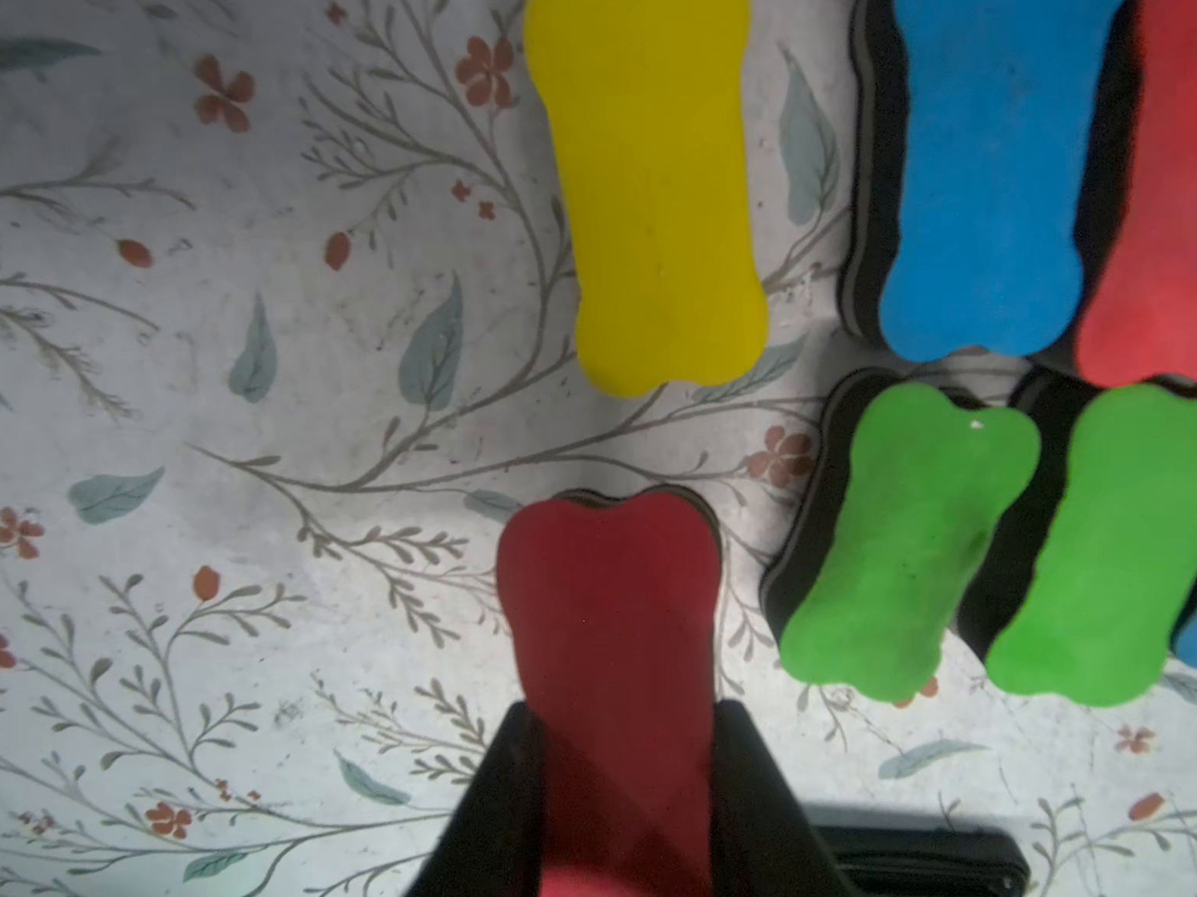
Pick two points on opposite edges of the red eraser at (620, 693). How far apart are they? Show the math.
Physical size ~ 2.8 cm
Opposite edges: (525, 693), (712, 693)
Size in pixels = 712 - 525 = 187 px
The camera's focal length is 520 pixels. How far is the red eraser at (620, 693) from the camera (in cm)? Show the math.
Distance = focal length * physical size / size in pixels = 520 * 2.8 / 187 = 7.8 cm
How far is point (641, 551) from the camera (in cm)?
7.7
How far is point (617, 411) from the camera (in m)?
0.13
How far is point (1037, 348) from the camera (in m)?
0.10
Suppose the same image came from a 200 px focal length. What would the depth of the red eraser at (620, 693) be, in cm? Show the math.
Distance = focal length * physical size / size in pixels = 200 * 2.8 / 187 = 3.0 cm
